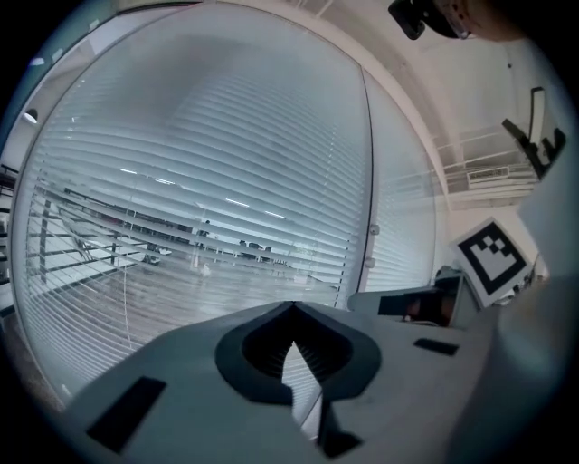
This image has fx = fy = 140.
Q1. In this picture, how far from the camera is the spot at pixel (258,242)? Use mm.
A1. About 258 mm.

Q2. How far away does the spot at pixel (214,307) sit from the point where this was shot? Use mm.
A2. The camera is 218 mm from the spot at pixel (214,307).

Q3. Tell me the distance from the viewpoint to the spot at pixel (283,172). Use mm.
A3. I'd say 281 mm.

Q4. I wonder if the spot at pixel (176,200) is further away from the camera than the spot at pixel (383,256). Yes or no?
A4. No.

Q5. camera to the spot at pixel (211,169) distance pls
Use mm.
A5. The spot at pixel (211,169) sits about 215 mm away.

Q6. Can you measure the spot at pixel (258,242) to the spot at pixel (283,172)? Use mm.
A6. About 158 mm apart.

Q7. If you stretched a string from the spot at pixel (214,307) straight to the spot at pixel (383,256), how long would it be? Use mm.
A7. roughly 527 mm

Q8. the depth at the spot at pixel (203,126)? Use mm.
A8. Somewhere near 200 mm.

